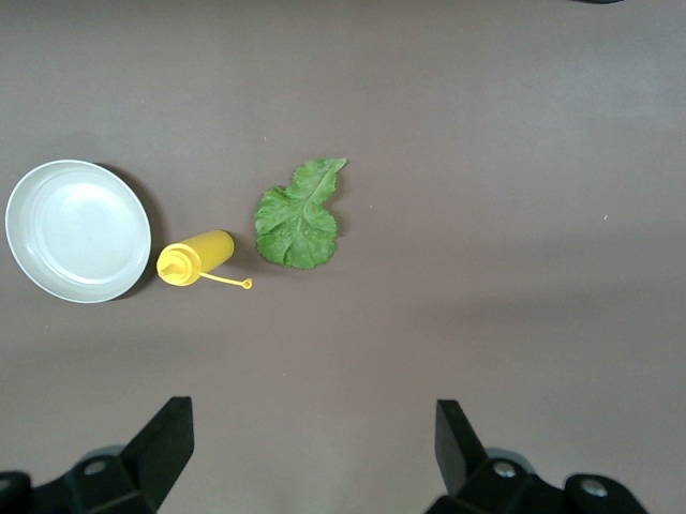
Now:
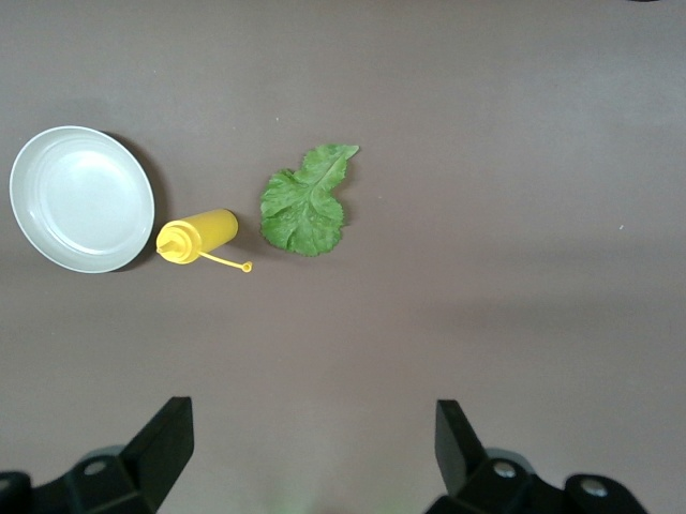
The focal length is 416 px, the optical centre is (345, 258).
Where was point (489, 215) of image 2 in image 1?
[477, 216]
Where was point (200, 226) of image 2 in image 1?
[198, 247]
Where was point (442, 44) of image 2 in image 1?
[418, 55]
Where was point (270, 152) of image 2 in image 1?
[261, 171]
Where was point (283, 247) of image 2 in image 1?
[280, 263]
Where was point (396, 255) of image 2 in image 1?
[390, 261]
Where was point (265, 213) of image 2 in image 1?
[260, 231]
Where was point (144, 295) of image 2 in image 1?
[145, 320]
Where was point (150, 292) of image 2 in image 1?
[152, 318]
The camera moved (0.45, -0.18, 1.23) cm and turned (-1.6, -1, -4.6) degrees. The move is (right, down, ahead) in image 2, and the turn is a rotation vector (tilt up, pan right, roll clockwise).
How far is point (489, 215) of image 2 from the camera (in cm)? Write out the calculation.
In image 1: (477, 216)
Lens distortion: small
With the camera's turn undone = (477, 216) rotated by (1.6, 1, 4.6) degrees = (489, 215)
Shift in x = 489 - 489 = 0 px, too small to triangulate
Depth by eye ≈ 55.9 cm
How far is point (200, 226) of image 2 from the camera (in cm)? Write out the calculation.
In image 1: (198, 247)
Lens distortion: small
With the camera's turn undone = (198, 247) rotated by (1.6, 1, 4.6) degrees = (208, 224)
Shift in x = 208 - 200 = 8 px, too small to triangulate
Depth by eye ≈ 46.3 cm
